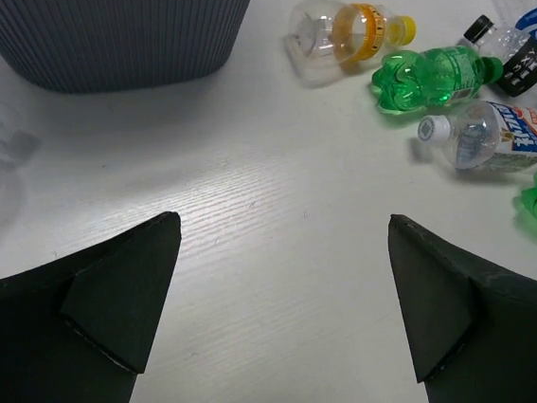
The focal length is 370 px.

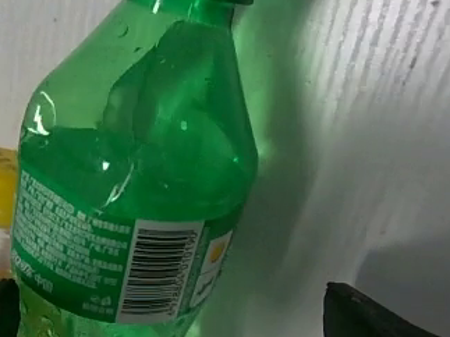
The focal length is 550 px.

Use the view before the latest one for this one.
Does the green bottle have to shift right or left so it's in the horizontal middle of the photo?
left

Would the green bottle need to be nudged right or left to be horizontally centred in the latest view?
right

